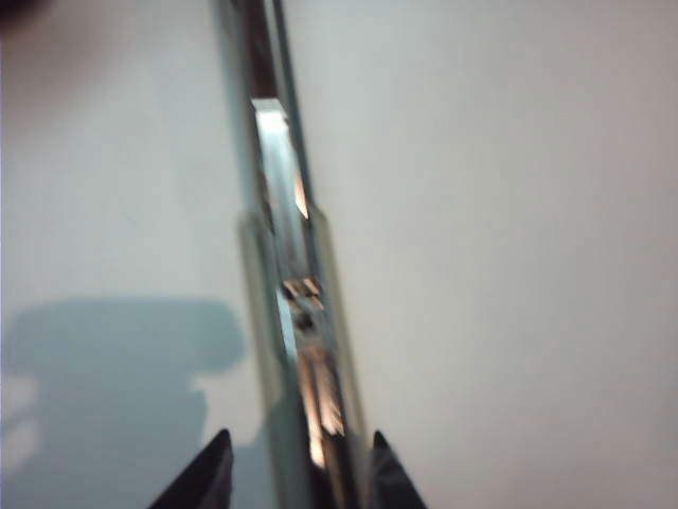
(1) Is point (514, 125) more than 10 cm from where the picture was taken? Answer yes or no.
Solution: yes
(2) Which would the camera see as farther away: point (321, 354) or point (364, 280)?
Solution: point (364, 280)
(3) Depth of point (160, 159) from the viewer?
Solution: It's roughly 19.8 cm from the lens.
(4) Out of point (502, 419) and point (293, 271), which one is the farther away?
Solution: Point (502, 419), it's more distant.
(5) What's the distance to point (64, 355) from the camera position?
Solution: About 17.7 cm.
